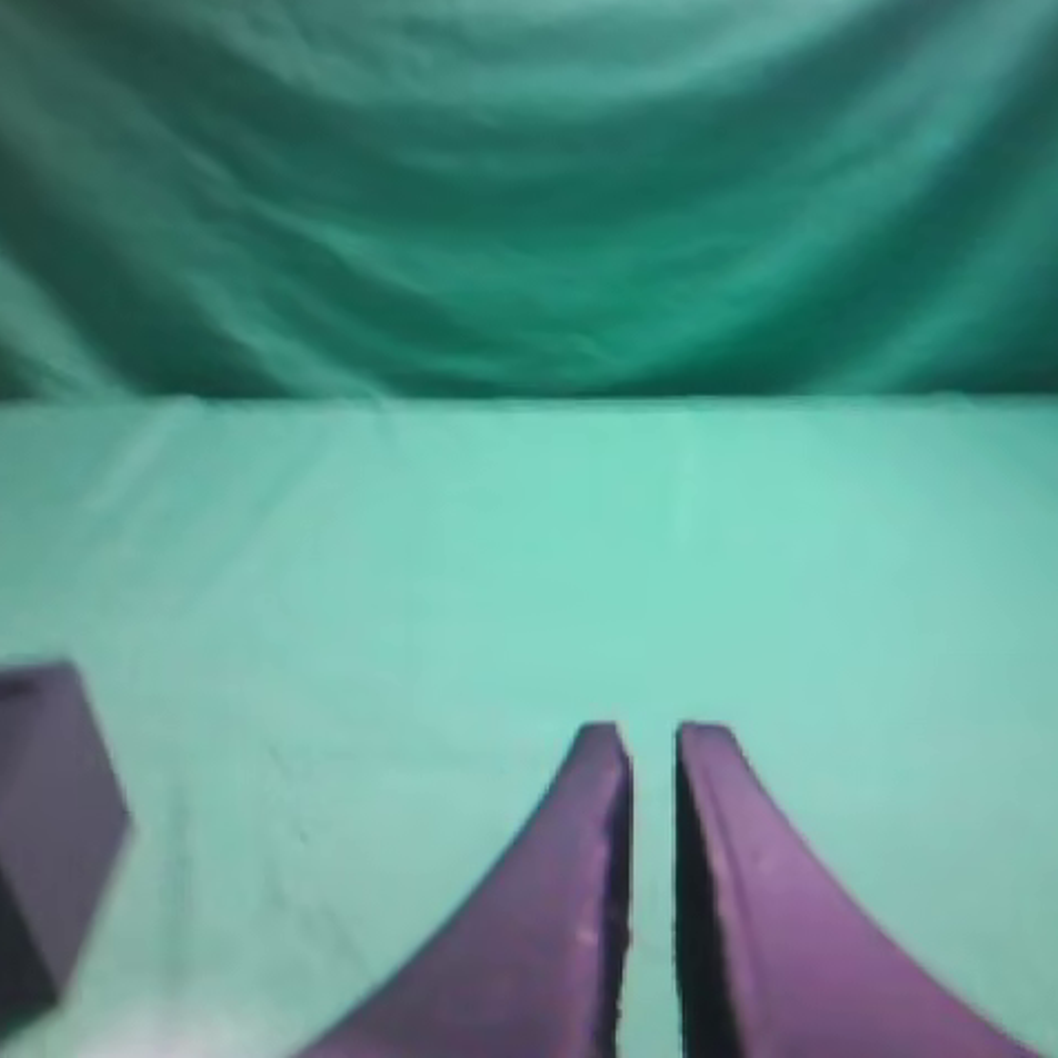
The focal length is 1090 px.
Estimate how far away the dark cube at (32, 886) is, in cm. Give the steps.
Physical span ≈ 10.5 cm
Endpoints: (32, 667), (32, 1010)
Span in pixels = 1010 - 667 = 343 px
Distance from the camera = focal length × physical span / span in pixels = 1090 × 10.5 / 343 = 33.4 cm
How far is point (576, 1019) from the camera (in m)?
0.07
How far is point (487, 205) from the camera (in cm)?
73.9
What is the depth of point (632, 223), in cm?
74.2
